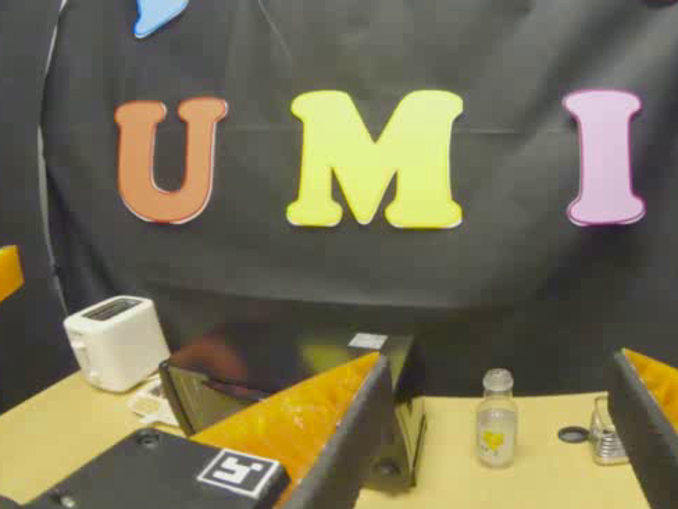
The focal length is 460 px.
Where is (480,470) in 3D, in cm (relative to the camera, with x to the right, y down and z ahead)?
(18.1, 38.9, 59.5)

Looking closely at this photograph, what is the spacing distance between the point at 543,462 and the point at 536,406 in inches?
7.29

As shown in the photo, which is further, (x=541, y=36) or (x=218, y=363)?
(x=541, y=36)

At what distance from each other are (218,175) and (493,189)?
583 millimetres

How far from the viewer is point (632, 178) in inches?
29.10

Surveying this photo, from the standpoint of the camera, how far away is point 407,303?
35.87 inches

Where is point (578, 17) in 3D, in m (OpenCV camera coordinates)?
(0.486, -0.585, 0.727)

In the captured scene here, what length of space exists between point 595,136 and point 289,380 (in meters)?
0.746

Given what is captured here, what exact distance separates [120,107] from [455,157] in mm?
779

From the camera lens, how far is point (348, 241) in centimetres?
93.0

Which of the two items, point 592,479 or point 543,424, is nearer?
point 592,479

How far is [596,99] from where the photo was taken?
28.48 inches

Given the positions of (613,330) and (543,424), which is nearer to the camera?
(543,424)

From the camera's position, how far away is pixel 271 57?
2.953 feet

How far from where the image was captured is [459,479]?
22.99 inches

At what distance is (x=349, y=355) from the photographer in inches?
25.73

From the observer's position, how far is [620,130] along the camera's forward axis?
2.358 ft

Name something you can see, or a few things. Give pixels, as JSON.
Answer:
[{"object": "oven", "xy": [270, 388]}, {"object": "white toaster", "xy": [116, 341]}, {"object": "wire holder", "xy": [605, 431]}, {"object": "small glass bottle", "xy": [496, 422]}]
